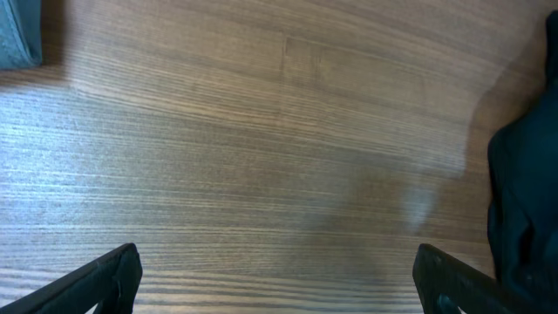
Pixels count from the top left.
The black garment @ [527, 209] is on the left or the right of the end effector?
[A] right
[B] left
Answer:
[A] right
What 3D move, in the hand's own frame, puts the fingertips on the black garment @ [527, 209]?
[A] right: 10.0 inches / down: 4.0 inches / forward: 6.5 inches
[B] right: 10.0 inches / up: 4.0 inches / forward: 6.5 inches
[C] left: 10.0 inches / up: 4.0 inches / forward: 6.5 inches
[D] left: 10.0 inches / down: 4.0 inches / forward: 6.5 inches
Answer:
[A] right: 10.0 inches / down: 4.0 inches / forward: 6.5 inches
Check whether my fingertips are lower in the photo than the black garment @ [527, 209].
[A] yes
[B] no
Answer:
[A] yes
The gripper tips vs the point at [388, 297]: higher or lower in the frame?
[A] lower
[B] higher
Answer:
[B] higher
